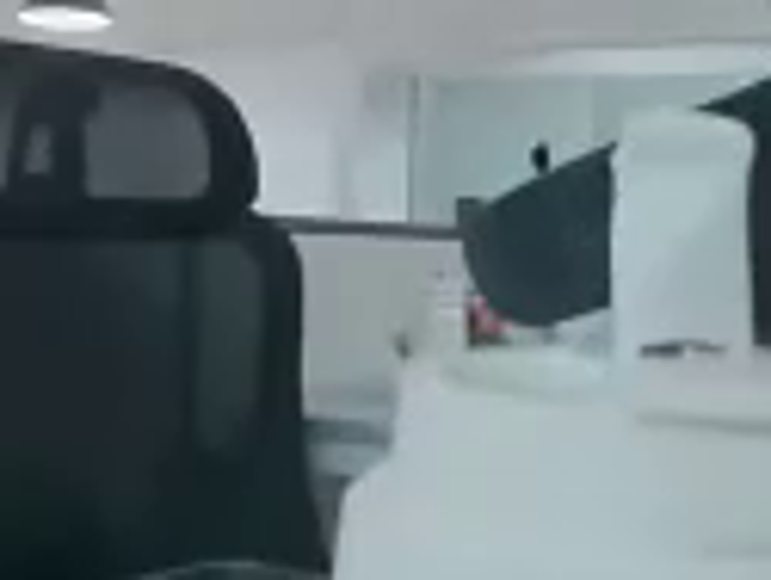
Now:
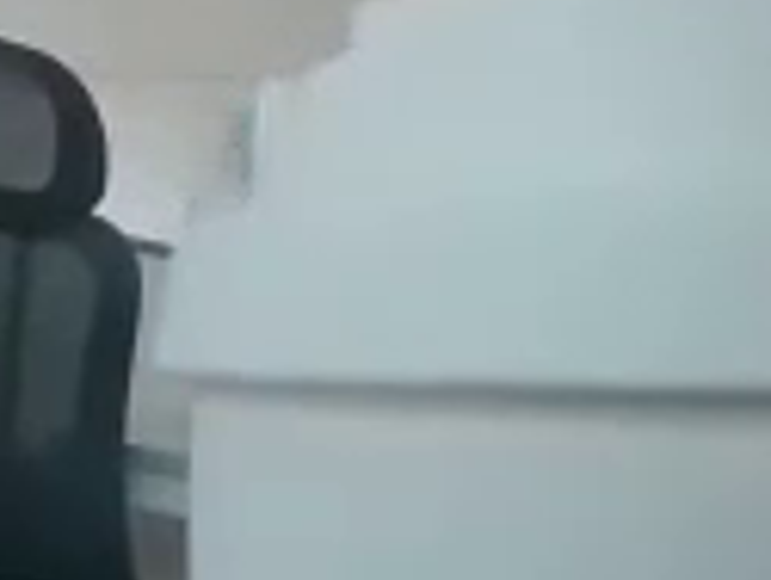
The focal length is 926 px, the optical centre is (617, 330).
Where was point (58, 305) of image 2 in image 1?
[227, 299]
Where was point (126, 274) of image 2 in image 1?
[287, 258]
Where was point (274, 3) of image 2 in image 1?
out of view
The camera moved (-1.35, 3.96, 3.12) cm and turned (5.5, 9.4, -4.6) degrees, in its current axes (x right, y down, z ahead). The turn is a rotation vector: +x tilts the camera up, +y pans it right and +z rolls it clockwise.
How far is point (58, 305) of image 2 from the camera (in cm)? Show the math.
Match in image 1: (227, 299)
Lens distortion: too large to triangulate
Depth by eye ≈ 83.2 cm
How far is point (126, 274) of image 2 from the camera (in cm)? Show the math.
Match in image 1: (287, 258)
Lens distortion: too large to triangulate
Depth by eye ≈ 90.9 cm
